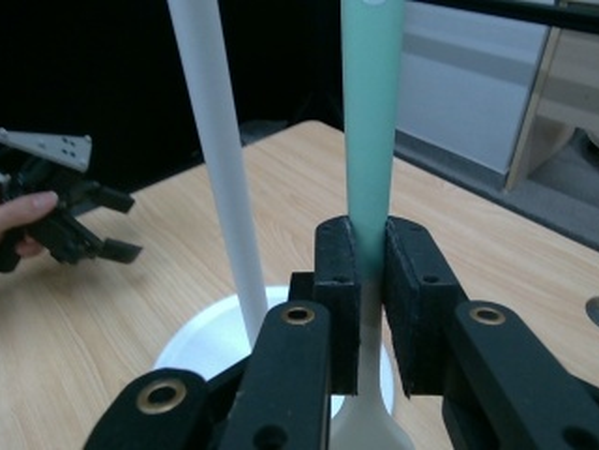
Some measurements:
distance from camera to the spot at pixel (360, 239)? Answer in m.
0.10 metres

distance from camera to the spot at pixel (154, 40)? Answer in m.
1.46 metres

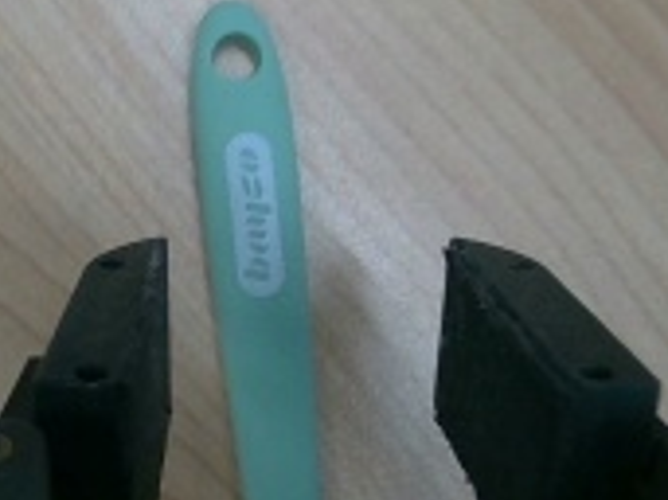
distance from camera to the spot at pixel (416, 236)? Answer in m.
0.14 metres

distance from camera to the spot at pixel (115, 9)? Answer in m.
0.13 metres

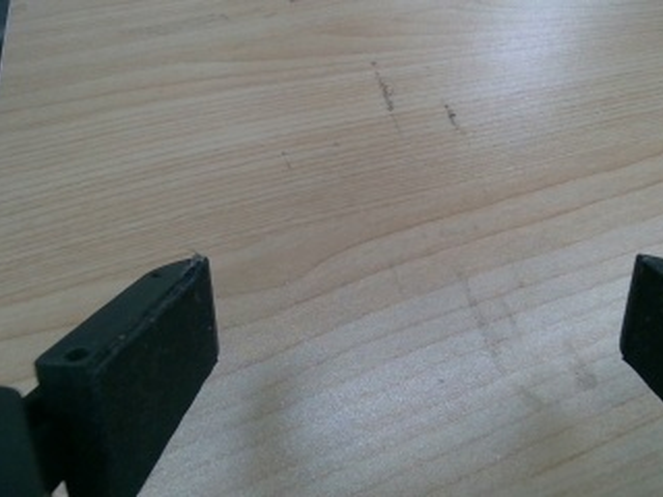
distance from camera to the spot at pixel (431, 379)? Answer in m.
0.12 metres

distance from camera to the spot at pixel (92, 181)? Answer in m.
0.16 metres

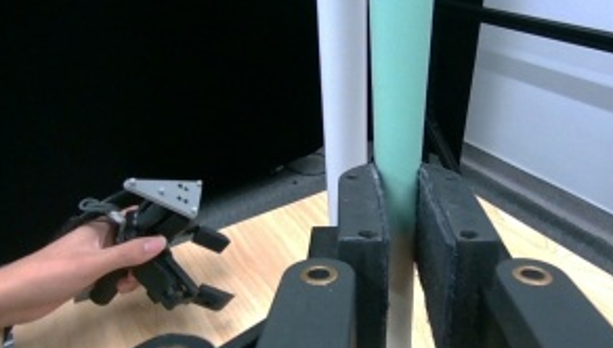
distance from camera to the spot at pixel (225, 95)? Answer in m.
1.59 metres

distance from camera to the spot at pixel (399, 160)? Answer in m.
0.09 metres

